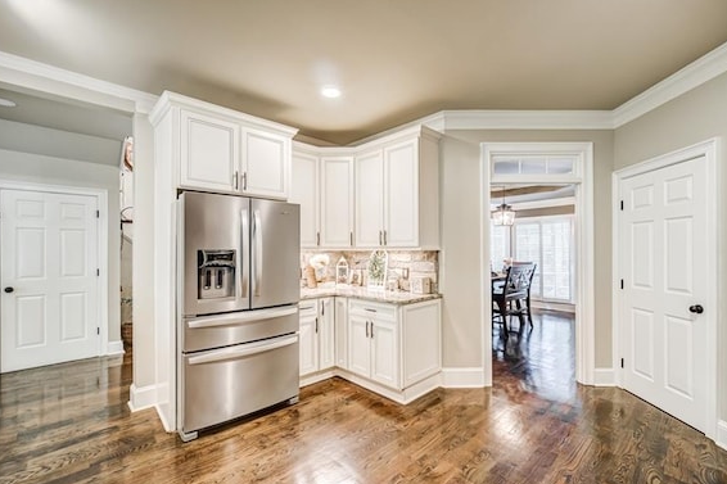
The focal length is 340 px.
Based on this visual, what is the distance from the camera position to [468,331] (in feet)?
11.2

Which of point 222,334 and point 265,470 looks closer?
point 265,470

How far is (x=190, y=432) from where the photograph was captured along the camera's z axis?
2509 mm

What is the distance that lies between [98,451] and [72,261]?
3.05m

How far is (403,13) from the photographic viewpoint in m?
2.01

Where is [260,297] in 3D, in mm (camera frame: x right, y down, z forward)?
(-852, 464, 2872)

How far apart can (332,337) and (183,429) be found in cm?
153

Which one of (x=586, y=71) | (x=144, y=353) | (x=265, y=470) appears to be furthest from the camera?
(x=144, y=353)

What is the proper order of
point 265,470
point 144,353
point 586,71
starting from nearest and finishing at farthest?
point 265,470 → point 586,71 → point 144,353

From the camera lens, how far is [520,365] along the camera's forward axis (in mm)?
3963

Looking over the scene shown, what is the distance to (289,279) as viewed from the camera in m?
3.08

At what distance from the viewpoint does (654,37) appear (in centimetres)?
218

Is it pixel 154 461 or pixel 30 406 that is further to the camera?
pixel 30 406

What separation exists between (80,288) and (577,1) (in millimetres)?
5823

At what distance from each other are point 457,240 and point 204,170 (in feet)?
7.85

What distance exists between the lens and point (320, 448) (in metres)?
2.36

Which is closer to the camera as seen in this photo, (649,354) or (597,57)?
(597,57)

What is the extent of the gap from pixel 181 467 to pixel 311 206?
257 cm

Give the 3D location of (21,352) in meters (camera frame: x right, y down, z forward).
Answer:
(-3.96, 1.29, 4.10)

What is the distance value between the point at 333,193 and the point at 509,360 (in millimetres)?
2984

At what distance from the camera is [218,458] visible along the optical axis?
228cm

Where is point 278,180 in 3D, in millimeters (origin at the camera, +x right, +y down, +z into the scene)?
(-775, -562, 3199)

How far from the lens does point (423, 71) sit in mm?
2652
